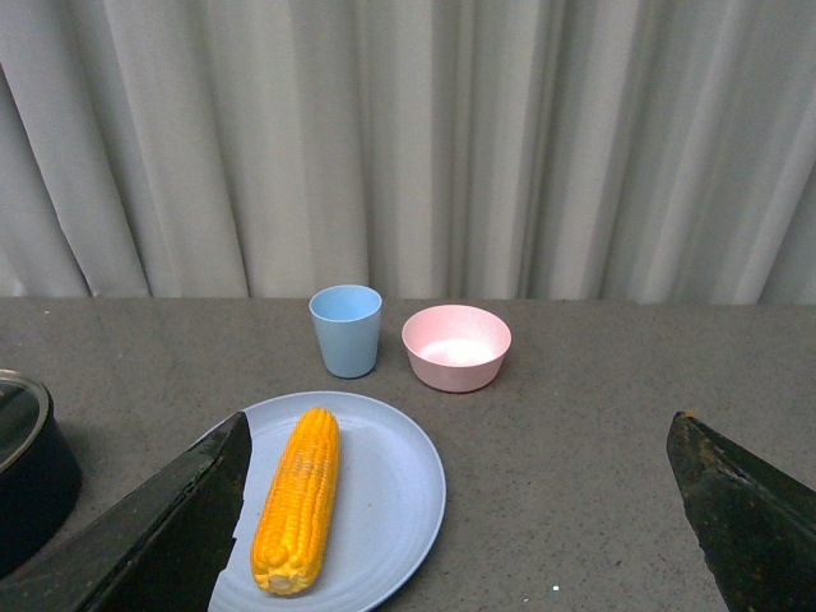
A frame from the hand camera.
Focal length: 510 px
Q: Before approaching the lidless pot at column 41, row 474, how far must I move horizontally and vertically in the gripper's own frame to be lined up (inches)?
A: It's 11.2 inches to the left and 8.9 inches down in the gripper's frame.
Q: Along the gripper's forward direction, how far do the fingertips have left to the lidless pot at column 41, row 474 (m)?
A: Looks like 0.188 metres.
